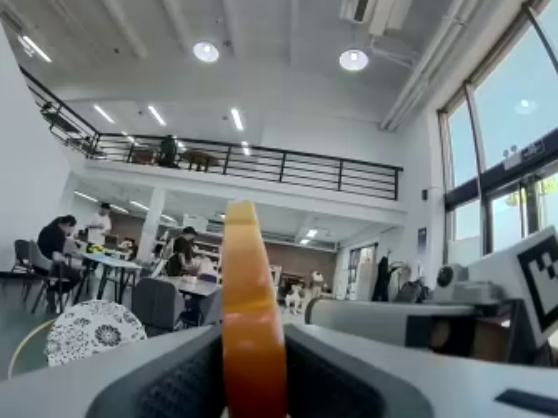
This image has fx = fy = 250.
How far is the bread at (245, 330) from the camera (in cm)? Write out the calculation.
Actual span ≈ 2.2 cm
Edge pixels: (221, 331), (283, 329)
Span in pixels = √((283 − 221)² + (331 − 329)²) = 62 px
Depth = focal length × actual span / span in pixels = 250 × 2.2 / 62 = 8.9 cm
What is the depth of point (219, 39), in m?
5.088
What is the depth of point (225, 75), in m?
5.657
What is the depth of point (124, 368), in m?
0.064
